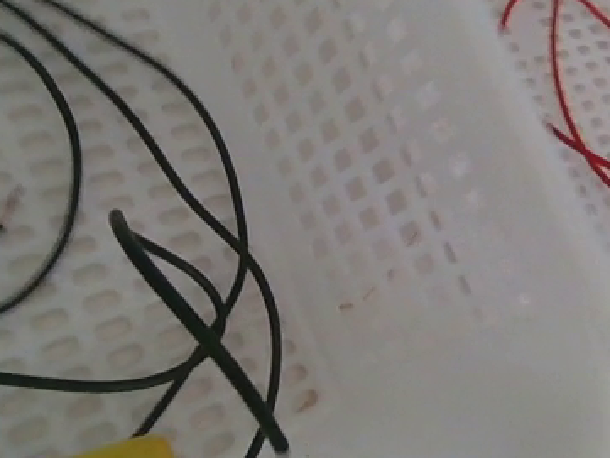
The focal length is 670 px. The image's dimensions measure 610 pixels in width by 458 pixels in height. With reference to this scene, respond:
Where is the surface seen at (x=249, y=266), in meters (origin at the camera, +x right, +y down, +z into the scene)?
(-0.018, 0.013, 0.233)

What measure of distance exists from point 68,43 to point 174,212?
6.8 cm

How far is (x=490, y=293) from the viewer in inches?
6.97

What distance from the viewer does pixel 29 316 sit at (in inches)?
8.33

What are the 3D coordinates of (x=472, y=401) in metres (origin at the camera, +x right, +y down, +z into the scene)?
(0.047, 0.049, 0.184)

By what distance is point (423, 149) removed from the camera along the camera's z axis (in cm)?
18.6

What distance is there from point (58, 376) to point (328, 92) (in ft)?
0.390

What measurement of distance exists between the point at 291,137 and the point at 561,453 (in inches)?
5.29

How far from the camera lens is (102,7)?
0.246 meters

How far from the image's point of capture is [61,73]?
0.771 feet

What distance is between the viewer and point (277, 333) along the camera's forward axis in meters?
0.229

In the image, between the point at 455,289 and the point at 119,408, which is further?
the point at 119,408

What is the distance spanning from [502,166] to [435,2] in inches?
1.82

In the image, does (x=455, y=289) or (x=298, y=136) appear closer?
(x=455, y=289)

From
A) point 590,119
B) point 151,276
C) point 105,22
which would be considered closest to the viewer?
point 151,276

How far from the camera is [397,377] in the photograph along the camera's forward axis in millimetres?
213

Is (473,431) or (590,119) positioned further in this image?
(590,119)

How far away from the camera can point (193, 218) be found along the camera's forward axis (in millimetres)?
235

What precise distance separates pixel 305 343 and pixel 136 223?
0.227ft

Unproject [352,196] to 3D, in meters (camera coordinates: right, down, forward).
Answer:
(0.016, -0.010, 0.217)

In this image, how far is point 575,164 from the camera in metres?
0.297

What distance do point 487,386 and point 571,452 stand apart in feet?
0.104

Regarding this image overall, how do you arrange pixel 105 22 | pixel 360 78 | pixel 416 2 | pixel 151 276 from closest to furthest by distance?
pixel 416 2
pixel 360 78
pixel 151 276
pixel 105 22
